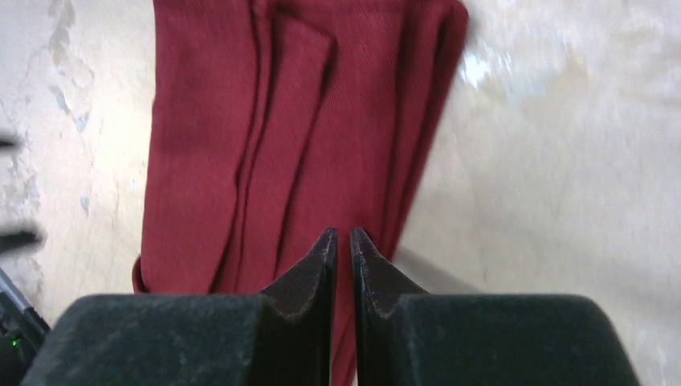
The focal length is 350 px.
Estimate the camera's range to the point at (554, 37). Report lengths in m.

Approximately 0.114 m

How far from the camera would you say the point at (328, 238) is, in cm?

Approximately 12.8 cm

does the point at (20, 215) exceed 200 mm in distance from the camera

Yes

